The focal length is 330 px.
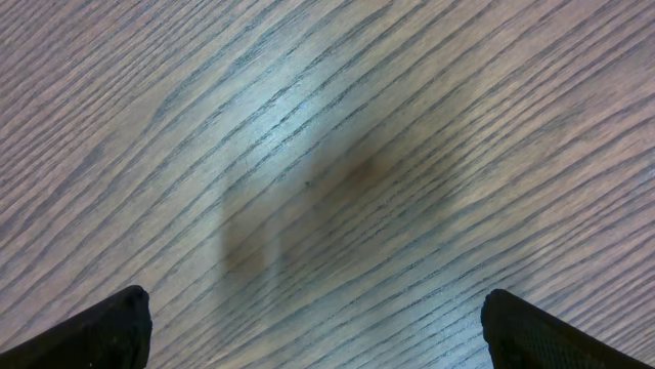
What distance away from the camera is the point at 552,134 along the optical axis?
0.153m

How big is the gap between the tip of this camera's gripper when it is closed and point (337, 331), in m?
0.083

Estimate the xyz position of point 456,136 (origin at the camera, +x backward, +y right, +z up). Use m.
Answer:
(-0.154, 0.061, 0.021)

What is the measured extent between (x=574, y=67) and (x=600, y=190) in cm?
5.9

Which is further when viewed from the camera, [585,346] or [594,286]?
[594,286]

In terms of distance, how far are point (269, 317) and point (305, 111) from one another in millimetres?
103

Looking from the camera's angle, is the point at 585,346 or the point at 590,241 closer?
the point at 585,346

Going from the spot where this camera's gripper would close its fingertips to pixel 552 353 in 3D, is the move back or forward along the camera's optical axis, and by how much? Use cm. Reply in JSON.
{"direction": "back", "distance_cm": 2.7}

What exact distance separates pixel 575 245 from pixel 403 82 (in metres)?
0.115

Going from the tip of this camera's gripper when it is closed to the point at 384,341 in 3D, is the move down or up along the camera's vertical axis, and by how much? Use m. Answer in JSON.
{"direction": "down", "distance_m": 0.045}

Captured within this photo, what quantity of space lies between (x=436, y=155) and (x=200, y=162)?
0.366ft

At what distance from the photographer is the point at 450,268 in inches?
6.37

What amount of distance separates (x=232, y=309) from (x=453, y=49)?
0.534ft

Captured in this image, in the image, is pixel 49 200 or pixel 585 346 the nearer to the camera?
pixel 585 346

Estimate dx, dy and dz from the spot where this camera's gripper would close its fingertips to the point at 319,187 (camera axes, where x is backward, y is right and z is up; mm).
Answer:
(-63, -2, 33)

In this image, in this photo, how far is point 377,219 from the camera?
0.523 feet

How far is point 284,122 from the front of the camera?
0.154 metres

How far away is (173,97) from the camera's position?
15.4 centimetres

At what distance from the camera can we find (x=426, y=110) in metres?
0.152

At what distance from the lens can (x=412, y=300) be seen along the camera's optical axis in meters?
0.165

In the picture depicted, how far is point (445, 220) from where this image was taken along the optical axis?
15.9 cm

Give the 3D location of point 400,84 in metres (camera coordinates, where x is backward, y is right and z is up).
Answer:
(-0.151, 0.035, 0.045)

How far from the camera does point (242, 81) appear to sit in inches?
6.00

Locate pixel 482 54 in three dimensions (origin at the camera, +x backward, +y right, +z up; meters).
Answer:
(-0.149, 0.071, 0.058)

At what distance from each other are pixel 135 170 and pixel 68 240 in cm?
5.1
